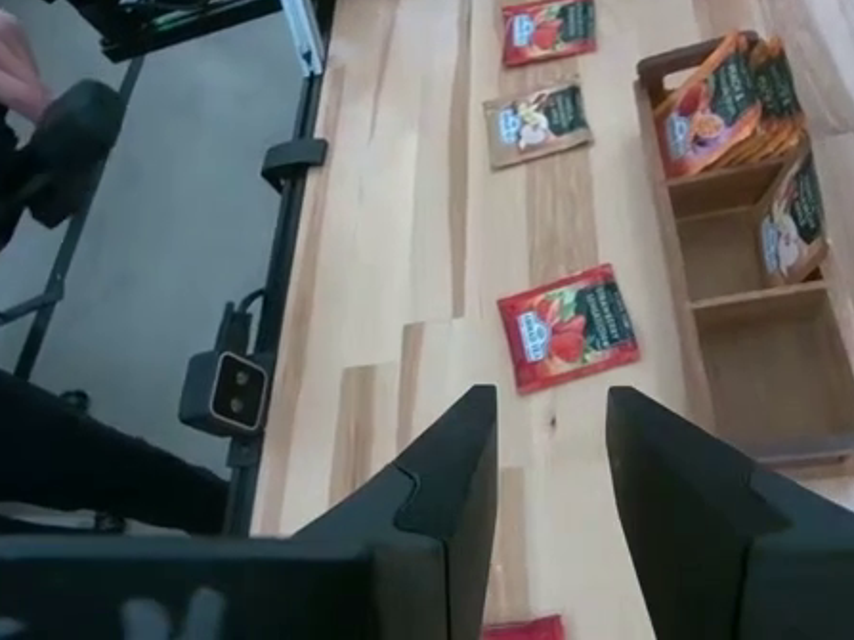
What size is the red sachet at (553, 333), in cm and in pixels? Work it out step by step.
Physical span ≈ 7.3 cm
Opposite edges: (511, 347), (625, 311)
Span in pixels = √((625 - 511)² + (347 - 311)²) = 120 px
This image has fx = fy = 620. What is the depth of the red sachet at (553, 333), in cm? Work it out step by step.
Depth = focal length × physical span / span in pixels = 620 × 7.3 / 120 = 37.7 cm
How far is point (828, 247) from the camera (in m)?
0.288
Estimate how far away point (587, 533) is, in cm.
32.6
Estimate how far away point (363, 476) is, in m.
0.380
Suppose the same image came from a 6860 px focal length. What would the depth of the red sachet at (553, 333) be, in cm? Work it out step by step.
Depth = focal length × physical span / span in pixels = 6860 × 7.3 / 120 = 417.3 cm
